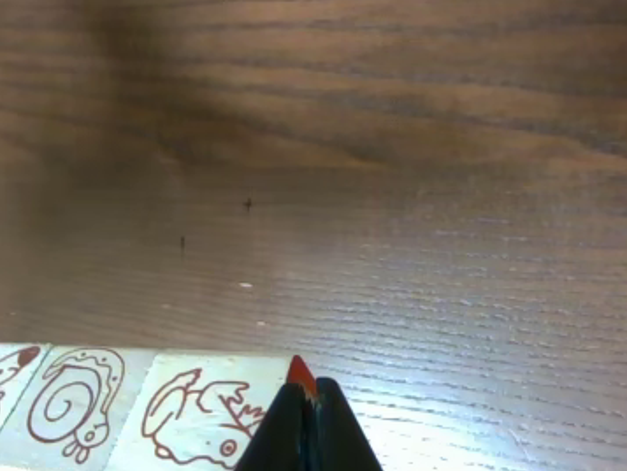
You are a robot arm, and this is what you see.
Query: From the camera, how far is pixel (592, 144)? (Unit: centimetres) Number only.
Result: 19.7
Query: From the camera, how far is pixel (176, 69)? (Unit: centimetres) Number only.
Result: 26.1
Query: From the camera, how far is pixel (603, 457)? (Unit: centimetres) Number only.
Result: 19.7
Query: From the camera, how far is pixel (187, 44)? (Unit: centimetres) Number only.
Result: 25.9
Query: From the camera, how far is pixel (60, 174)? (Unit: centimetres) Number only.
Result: 28.8
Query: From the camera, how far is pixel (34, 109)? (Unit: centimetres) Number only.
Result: 29.5
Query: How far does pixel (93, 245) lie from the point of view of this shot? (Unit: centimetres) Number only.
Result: 27.9
